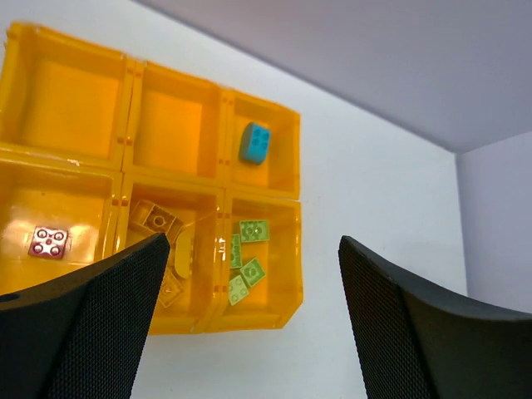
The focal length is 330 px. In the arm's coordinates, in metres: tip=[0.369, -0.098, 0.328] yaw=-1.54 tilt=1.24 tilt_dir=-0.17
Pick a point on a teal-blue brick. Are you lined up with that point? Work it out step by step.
Teal-blue brick: at (253, 145)
Spot straight below the gripper: (135, 277)
Gap right in the image ≈ 0.140 m
Gap up in the image ≈ 0.200 m
Image right, in the arm's axes = (cos(yaw), sin(yaw)) = (cos(-1.54), sin(-1.54)) = (0.031, -1.000)
Image up, in the arm's axes = (-sin(yaw), cos(yaw)) = (1.000, 0.031)
Move = gap right × image right + gap up × image up = 0.140 × (0.031, -1.000) + 0.200 × (1.000, 0.031) = (0.204, -0.134) m
Goal = tip + move = (0.369, -0.098) + (0.204, -0.134) = (0.573, -0.232) m
Length of the move = √(0.204² + (-0.134)²) = 0.244 m
Lined up (within 0.02 m)? 0.244 ≥ 0.02, so no
